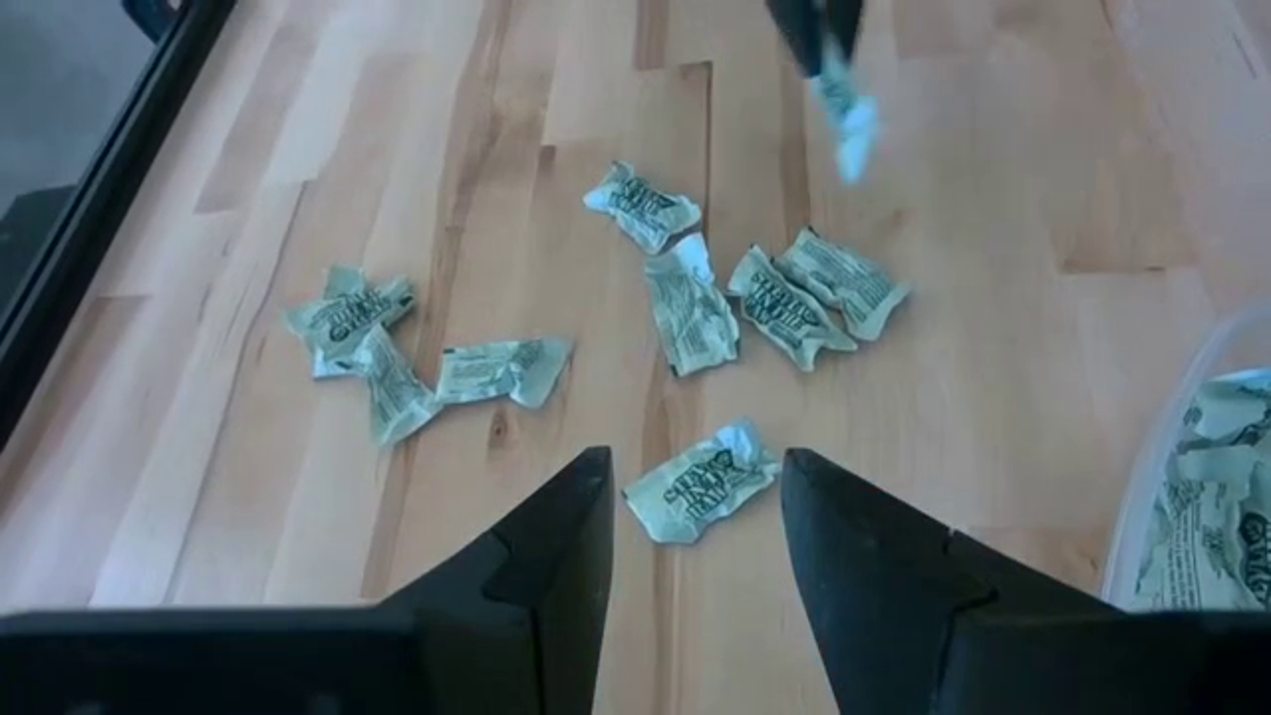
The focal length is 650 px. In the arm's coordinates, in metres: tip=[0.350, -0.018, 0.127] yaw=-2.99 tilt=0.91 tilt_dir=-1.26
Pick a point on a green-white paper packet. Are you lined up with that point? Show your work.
Green-white paper packet: at (700, 487)
Spot straight below the gripper: (749, 609)
Error right in the image ≈ -0.013 m
Error up in the image ≈ 0.039 m
Image right, in the arm's axes = (cos(yaw), sin(yaw)) = (cos(-2.99), sin(-2.99)) = (-0.989, -0.151)
Image up, in the arm's axes = (-sin(yaw), cos(yaw)) = (0.151, -0.989)
Move = error right * image right + error up * image up = -0.013 * (-0.989, -0.151) + 0.039 * (0.151, -0.989) = (0.019, -0.037) m
New position = tip + move = (0.350, -0.018) + (0.019, -0.037) = (0.369, -0.055) m
Distance to move = sqrt(0.019^2 + (-0.037)^2) = 0.042 m
Lined up (within 0.02 m)? 0.042 >= 0.02, so no
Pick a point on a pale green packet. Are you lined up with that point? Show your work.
Pale green packet: at (509, 368)
Spot straight below the gripper: (749, 609)
Error right in the image ≈ -0.088 m
Error up in the image ≈ 0.094 m
Image right, in the arm's axes = (cos(yaw), sin(yaw)) = (cos(-2.99), sin(-2.99)) = (-0.989, -0.151)
Image up, in the arm's axes = (-sin(yaw), cos(yaw)) = (0.151, -0.989)
Move = error right * image right + error up * image up = -0.088 * (-0.989, -0.151) + 0.094 * (0.151, -0.989) = (0.101, -0.080) m
New position = tip + move = (0.350, -0.018) + (0.101, -0.080) = (0.451, -0.098) m
Distance to move = sqrt(0.101^2 + (-0.080)^2) = 0.129 m
Lined up (within 0.02 m)? 0.129 >= 0.02, so no
